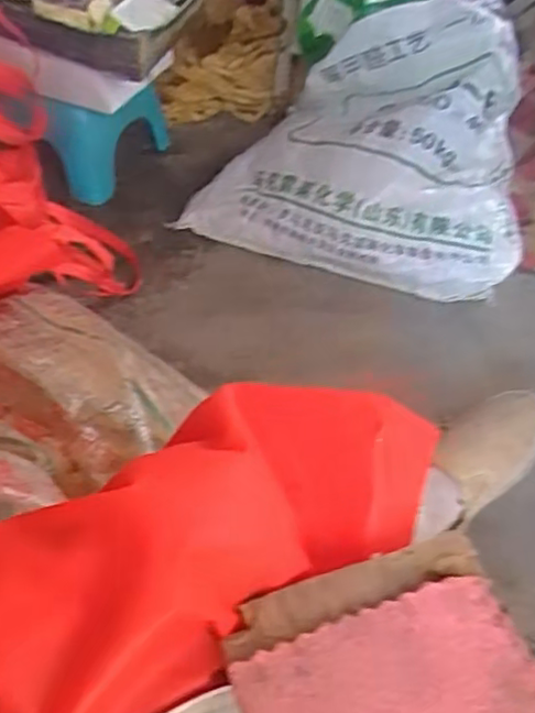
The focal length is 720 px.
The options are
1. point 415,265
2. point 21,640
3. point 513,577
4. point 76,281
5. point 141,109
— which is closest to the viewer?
point 21,640

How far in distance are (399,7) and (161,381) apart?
66.7 cm

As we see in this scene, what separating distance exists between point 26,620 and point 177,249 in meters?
0.81

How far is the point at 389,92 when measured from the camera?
1.15 metres

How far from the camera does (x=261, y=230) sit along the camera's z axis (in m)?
1.09

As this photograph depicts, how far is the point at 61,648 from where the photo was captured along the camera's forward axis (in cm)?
33.8

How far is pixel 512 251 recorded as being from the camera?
108.8 centimetres

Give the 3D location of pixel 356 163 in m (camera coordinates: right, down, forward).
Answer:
(0.125, -0.274, 1.034)

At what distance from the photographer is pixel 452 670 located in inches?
14.51

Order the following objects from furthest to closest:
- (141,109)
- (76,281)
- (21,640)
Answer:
(141,109), (76,281), (21,640)

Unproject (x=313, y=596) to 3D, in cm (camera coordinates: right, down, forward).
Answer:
(2.5, 13.3, 39.9)

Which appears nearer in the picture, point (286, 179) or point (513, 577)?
point (513, 577)

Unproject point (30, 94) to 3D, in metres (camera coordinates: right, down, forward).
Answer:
(-0.344, -0.381, 1.055)

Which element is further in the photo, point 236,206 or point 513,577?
point 236,206

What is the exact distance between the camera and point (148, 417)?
26.64 inches

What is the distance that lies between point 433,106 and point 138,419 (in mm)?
663

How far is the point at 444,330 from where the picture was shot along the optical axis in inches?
41.80

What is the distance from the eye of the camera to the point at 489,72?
3.391 ft

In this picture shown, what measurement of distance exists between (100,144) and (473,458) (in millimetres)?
784

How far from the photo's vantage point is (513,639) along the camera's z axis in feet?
1.25

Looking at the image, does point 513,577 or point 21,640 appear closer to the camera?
point 21,640

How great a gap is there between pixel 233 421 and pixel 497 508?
1.479 ft

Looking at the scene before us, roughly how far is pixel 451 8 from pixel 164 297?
584 millimetres
